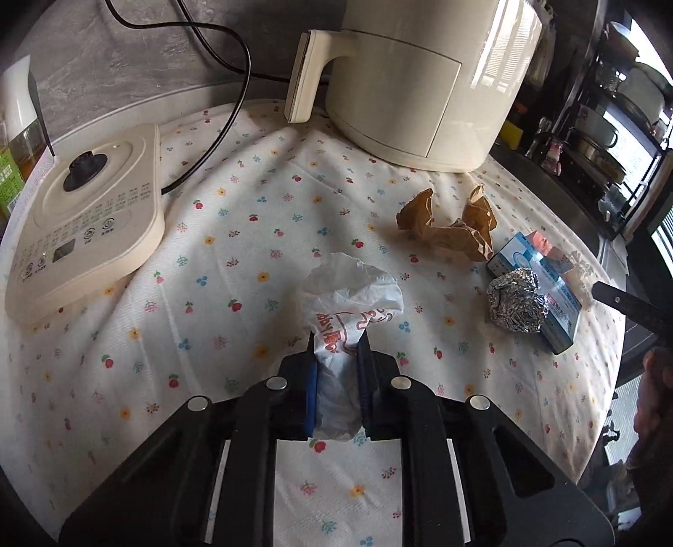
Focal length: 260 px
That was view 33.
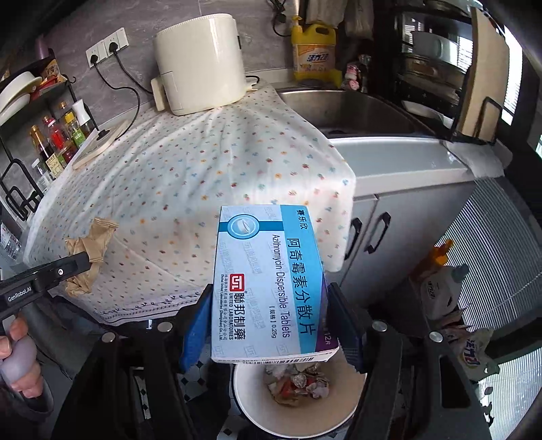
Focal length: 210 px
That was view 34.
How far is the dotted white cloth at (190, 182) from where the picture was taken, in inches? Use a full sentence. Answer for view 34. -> The camera depth at the dotted white cloth at (190, 182) is 10.0 in.
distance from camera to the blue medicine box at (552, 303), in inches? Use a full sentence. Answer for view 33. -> The blue medicine box at (552, 303) sits 6.0 in from the camera.
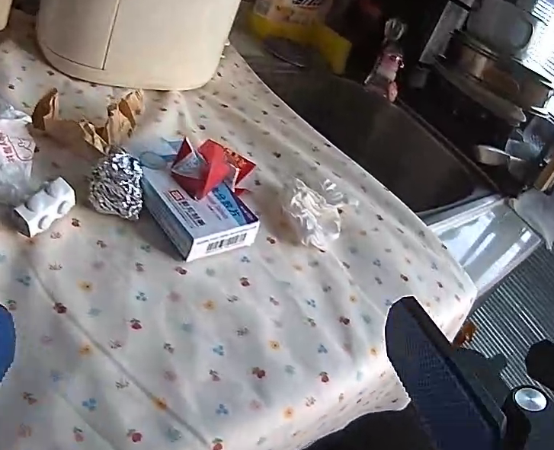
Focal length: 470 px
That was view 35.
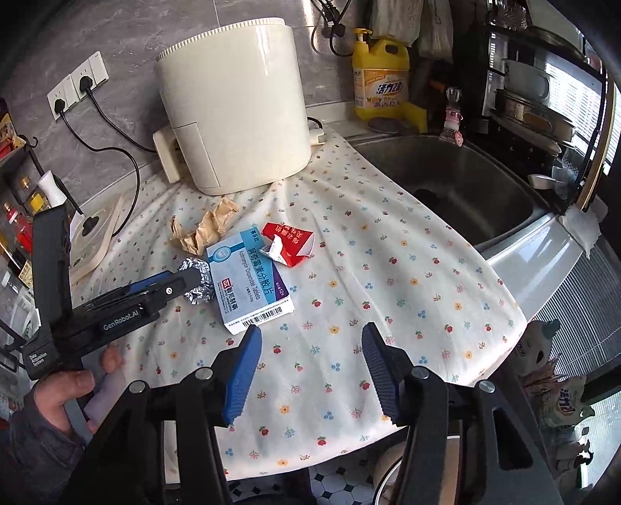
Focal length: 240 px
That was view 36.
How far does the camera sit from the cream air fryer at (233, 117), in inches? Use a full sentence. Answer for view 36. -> The camera's distance to the cream air fryer at (233, 117) comes out to 9.9 in.
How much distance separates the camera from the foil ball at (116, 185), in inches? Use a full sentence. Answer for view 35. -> The z-distance from the camera to the foil ball at (116, 185) is 11.7 in.
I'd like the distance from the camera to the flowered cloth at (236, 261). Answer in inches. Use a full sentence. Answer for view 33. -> Along the camera's viewing axis, the flowered cloth at (236, 261) is 6.2 in out.
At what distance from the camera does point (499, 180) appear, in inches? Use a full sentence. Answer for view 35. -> From where the picture was taken, point (499, 180) is about 27.1 in away.
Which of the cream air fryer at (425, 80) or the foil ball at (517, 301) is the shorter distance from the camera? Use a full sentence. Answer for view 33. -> Depth-wise, of the cream air fryer at (425, 80) and the foil ball at (517, 301), the nearer is the foil ball.
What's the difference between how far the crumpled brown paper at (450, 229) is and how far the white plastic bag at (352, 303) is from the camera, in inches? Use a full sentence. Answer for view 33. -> Relative to the white plastic bag at (352, 303), the crumpled brown paper at (450, 229) is further back by 2.1 in.
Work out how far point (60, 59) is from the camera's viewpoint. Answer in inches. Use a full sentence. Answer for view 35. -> The depth of point (60, 59) is 16.0 in.
